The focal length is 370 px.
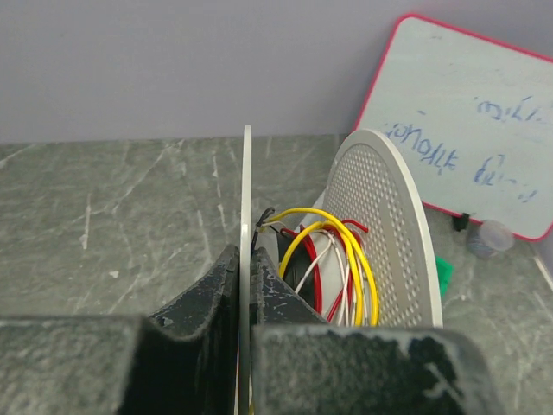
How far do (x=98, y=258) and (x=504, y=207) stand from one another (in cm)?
72.7

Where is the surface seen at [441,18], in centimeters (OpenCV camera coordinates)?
(27.8, -31.8, 63.5)

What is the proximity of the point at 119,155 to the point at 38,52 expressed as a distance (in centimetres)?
20.7

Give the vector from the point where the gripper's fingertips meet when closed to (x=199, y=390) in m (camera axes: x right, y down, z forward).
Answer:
(0.000, 0.009, -0.094)

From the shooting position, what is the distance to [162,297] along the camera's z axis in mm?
564

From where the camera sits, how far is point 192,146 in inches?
28.58

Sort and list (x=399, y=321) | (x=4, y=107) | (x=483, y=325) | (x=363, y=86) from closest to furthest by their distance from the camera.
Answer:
(x=399, y=321), (x=4, y=107), (x=483, y=325), (x=363, y=86)

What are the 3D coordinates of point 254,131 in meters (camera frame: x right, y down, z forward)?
(-0.046, -0.155, 0.767)

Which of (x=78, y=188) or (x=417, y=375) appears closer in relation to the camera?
(x=417, y=375)

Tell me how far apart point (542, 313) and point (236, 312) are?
2.562ft

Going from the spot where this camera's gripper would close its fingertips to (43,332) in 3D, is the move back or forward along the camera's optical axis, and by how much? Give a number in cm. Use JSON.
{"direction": "back", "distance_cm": 11.6}

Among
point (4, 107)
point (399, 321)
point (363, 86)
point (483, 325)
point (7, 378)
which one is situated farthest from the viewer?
point (363, 86)

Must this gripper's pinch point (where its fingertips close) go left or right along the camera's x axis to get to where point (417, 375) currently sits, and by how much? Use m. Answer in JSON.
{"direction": "right", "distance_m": 0.023}

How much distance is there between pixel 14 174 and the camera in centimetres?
62.1

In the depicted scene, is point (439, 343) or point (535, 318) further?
point (535, 318)

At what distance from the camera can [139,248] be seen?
59.7 cm

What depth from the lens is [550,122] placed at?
647 mm

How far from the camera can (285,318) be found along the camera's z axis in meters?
0.081

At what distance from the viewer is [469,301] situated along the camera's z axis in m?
0.669

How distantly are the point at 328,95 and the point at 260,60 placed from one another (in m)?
0.163

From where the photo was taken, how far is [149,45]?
56.6 centimetres

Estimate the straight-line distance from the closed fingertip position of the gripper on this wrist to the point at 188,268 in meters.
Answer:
0.473

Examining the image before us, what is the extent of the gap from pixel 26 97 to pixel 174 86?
239mm

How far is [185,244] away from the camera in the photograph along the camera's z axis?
0.618m

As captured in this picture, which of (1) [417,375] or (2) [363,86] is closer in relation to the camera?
(1) [417,375]

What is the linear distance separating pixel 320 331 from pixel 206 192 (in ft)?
2.164

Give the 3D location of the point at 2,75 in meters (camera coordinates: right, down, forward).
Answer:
(-0.420, -0.202, 0.552)
